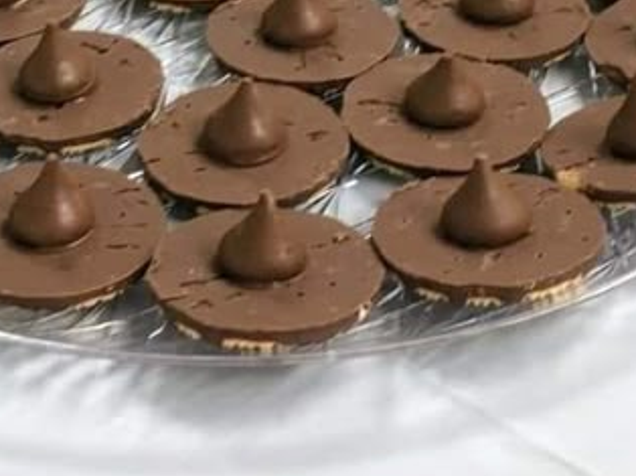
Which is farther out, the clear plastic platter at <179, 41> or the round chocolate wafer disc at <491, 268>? Of the clear plastic platter at <179, 41> and the round chocolate wafer disc at <491, 268>, the more distant from the viewpoint is the clear plastic platter.
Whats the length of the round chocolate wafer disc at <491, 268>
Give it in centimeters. End to end, the round chocolate wafer disc at <491, 268> spans about 7 centimeters.
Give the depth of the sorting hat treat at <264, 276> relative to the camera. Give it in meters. The estimated depth of the sorting hat treat at <264, 276> from the camera is 0.70 meters.
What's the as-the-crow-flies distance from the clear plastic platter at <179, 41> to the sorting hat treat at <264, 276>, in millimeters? Going straight from the clear plastic platter at <179, 41> to the sorting hat treat at <264, 276> covers 131 millimeters.
